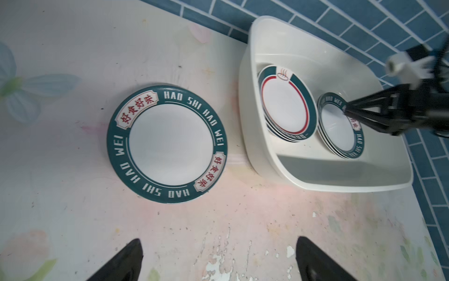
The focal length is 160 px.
**Question:** Could you tell me how far apart the countertop near column 61, row 194 and the loose plate near column 167, row 143 really are? (Unit: inches)
**Answer:** 5.6 in.

**Question:** Give me the range from the camera to the loose plate near column 167, row 143. (Unit: inches)
**Answer:** 10.2 in.

**Question:** How wide must the gripper open to fit around the loose plate near column 167, row 143? (Unit: inches)
**Answer:** 7.1 in.

**Question:** The countertop near column 61, row 194 — depth? (Unit: inches)
**Answer:** 7.6 in.

